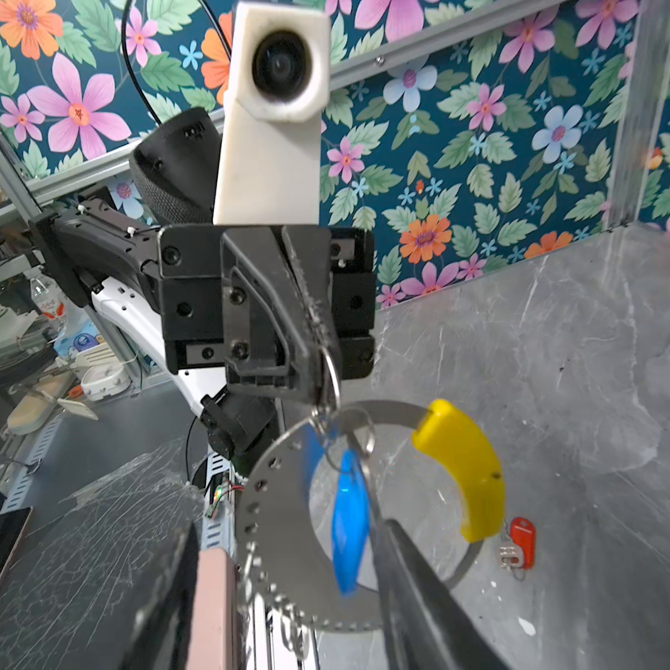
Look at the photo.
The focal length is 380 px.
Taking the blue-tagged key at (345, 529) as reference, the red-tagged key at (524, 536) appears on the right side in the photo.
the depth move for the blue-tagged key at (345, 529) to reach the red-tagged key at (524, 536), relative to the camera, is farther
